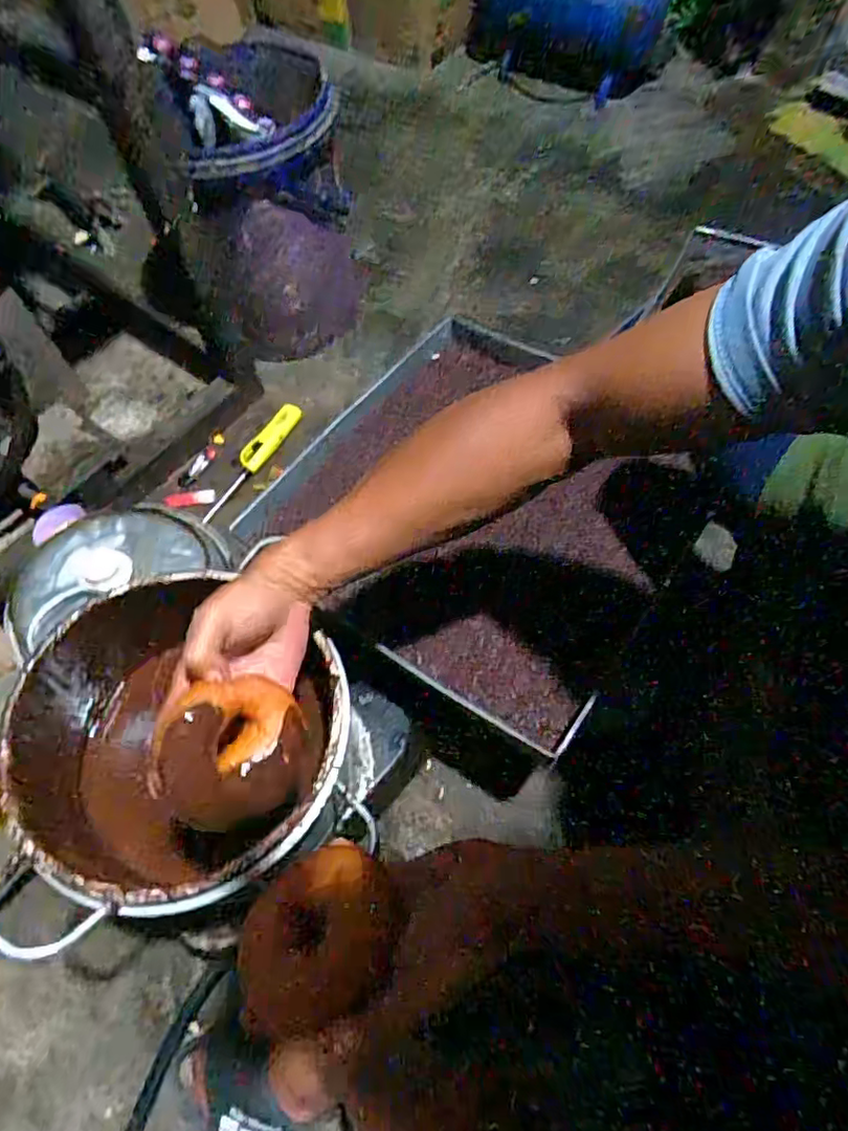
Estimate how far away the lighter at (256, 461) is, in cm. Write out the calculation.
Edge pixels: (302, 413), (201, 519)
Actual span ≈ 24.2 cm
Apparent span = √((302 − 201)² + (519 − 413)²) = 146 px
Focal length ≈ 630 px
Depth = focal length × actual span ÷ apparent span = 630 × 24.2 ÷ 146 = 104.4 cm
